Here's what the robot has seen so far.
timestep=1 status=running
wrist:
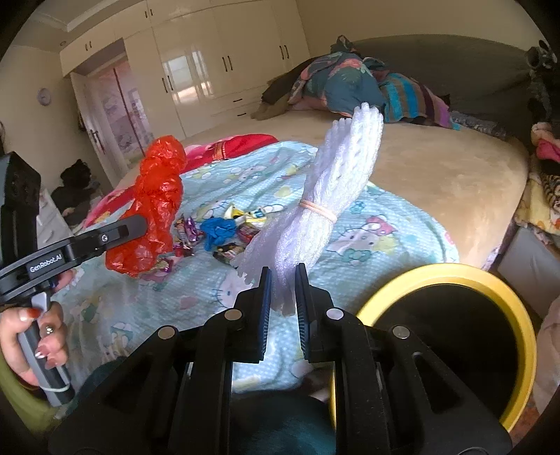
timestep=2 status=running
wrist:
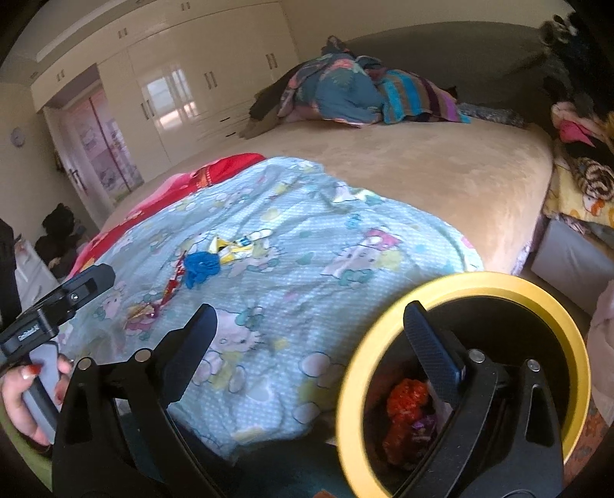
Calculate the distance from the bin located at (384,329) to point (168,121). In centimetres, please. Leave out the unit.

290.5

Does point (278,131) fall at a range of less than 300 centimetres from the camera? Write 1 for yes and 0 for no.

1

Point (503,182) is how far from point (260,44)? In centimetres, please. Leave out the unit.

306.6

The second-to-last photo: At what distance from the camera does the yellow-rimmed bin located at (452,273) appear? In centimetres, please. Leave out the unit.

20.5

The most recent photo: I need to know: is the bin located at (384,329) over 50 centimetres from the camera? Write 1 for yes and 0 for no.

0

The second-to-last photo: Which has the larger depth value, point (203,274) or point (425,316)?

point (203,274)

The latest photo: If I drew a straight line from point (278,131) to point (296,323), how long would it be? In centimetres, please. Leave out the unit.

134.7

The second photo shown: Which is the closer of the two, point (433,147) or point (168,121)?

point (433,147)

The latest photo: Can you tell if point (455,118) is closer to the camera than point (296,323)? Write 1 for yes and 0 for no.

0

